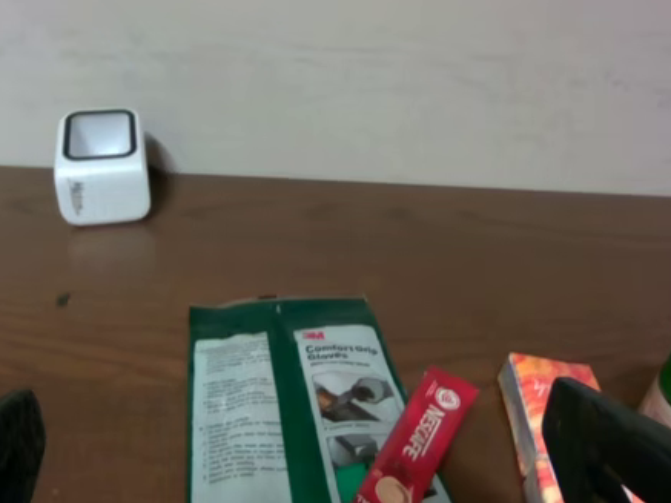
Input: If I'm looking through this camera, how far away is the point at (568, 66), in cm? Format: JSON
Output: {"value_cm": 55.2}
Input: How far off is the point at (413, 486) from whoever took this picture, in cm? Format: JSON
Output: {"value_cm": 25.2}
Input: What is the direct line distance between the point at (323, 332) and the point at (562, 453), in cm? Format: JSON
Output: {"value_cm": 26.6}
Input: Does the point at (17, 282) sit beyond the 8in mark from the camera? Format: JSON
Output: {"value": true}
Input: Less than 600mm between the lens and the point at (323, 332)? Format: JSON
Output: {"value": true}
